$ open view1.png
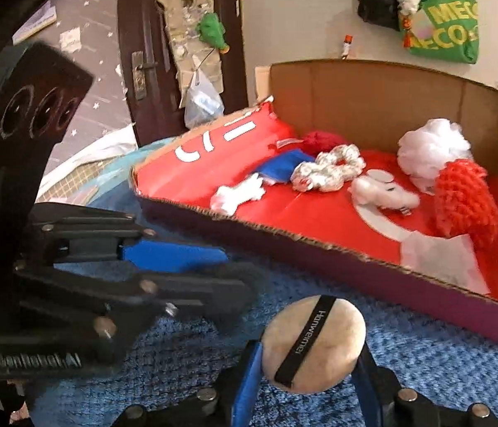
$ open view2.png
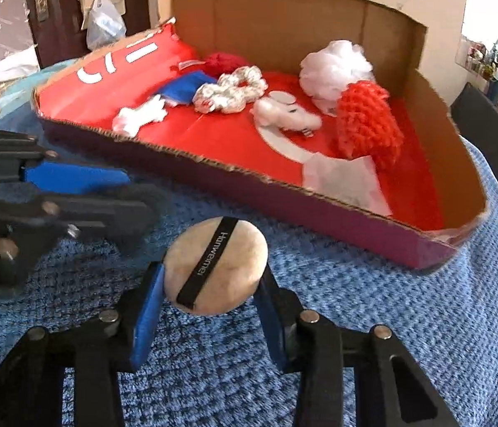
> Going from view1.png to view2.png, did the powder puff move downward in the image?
no
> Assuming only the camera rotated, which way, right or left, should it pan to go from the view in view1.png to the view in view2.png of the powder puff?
right
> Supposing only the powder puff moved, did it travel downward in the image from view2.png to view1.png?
yes
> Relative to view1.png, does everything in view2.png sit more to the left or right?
left
